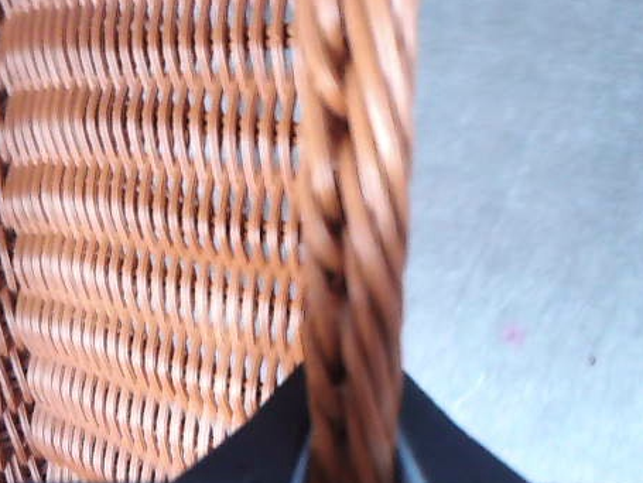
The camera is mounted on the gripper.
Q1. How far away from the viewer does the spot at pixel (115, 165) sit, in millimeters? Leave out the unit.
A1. 207

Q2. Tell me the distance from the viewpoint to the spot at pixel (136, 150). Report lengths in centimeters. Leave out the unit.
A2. 20.1

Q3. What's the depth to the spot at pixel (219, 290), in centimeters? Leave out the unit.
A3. 18.9

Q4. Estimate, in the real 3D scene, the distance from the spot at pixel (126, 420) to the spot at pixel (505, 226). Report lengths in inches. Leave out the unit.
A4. 7.4

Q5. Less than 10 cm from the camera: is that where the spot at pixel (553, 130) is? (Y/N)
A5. N

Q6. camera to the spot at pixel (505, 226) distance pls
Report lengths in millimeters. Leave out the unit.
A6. 304

